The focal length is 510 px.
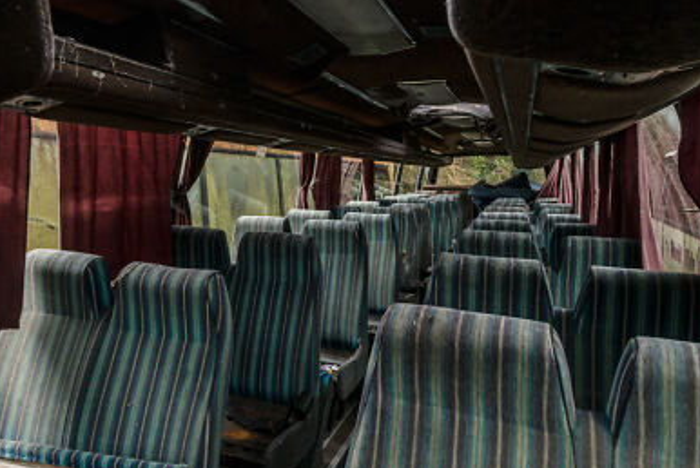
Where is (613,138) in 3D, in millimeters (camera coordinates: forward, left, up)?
(4788, -2276, 866)

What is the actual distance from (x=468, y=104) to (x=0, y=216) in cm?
467

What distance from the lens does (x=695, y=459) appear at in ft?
4.44

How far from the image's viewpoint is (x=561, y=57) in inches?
30.4

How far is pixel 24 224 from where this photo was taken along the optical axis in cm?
245

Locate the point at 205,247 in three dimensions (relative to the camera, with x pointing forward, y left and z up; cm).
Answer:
(383, 113, -10)

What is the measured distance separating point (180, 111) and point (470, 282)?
61.8 inches

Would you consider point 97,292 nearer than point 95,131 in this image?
Yes

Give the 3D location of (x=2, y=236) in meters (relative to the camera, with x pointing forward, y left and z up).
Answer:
(2.34, 1.74, -0.01)

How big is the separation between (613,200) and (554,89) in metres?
3.19

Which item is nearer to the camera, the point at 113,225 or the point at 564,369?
the point at 564,369

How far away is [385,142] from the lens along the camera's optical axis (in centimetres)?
629

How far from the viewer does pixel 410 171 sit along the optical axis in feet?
58.2

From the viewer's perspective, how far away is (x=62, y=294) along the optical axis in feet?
7.84

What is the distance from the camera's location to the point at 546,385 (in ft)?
4.75

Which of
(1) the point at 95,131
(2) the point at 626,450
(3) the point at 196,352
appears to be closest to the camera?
(2) the point at 626,450

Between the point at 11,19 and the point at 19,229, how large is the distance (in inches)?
52.3

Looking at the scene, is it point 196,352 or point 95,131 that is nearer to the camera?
point 196,352

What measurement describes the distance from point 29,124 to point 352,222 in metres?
2.74

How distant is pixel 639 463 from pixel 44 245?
325 centimetres

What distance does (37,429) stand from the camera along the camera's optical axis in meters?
2.25

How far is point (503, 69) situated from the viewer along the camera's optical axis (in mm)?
1466

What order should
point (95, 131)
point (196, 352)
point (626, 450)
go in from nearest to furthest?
point (626, 450)
point (196, 352)
point (95, 131)
